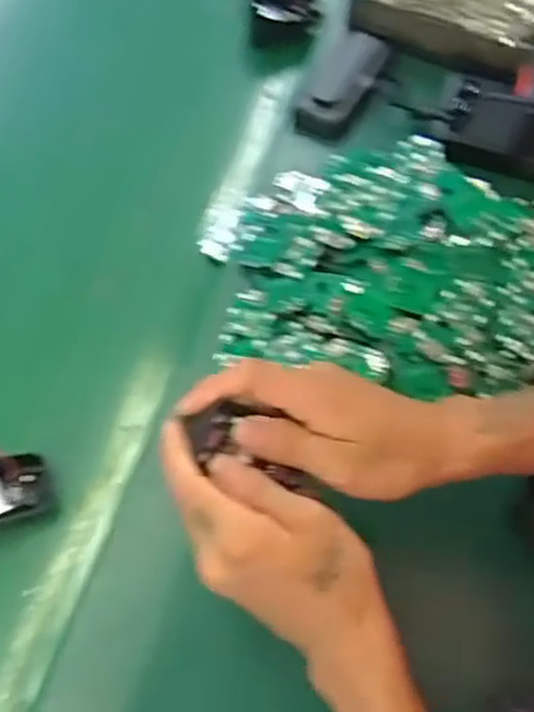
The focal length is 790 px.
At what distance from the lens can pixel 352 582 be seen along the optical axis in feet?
1.325

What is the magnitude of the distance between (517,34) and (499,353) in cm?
29.2

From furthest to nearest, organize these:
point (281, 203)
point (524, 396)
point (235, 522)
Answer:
point (281, 203)
point (524, 396)
point (235, 522)

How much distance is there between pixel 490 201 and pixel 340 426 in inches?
10.71

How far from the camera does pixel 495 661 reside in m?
0.520

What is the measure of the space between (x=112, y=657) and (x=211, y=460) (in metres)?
0.180

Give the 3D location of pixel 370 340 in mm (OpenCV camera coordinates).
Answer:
(72, -11, 556)

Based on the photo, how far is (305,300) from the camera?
0.574 m

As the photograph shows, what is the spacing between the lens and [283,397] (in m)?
0.417

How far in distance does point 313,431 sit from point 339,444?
15 mm

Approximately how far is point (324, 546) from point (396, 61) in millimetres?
468

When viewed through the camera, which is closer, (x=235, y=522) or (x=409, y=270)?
(x=235, y=522)

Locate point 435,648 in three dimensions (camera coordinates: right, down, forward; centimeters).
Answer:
(11.1, 19.3, 53.0)

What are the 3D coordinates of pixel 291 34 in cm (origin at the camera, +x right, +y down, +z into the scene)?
(2.1, -28.5, 70.0)

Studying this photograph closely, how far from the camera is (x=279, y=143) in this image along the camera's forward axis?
0.658 metres

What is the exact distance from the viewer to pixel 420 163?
0.619 metres

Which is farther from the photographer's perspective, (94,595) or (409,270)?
(409,270)

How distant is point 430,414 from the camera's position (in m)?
0.431

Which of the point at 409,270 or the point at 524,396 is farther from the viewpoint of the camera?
the point at 409,270

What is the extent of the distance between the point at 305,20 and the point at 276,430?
0.441m

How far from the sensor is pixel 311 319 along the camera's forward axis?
0.571m

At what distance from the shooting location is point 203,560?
0.396m

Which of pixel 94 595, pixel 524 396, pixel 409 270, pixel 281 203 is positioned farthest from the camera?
pixel 281 203
